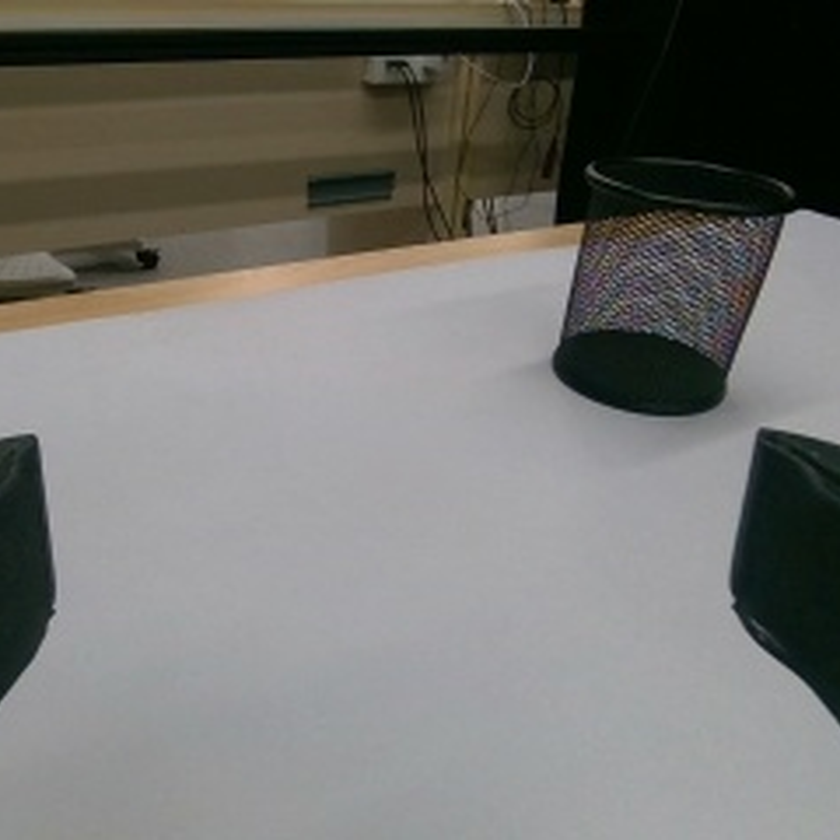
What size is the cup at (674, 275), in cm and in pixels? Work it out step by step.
Actual size ≈ 12.5 cm
Edge pixels: (651, 411), (694, 162)
Size in pixels = √((694 - 651)² + (411 - 162)²) = 253 px
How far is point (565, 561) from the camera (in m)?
0.260
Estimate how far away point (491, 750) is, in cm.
19.5
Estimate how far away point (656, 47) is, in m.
1.354
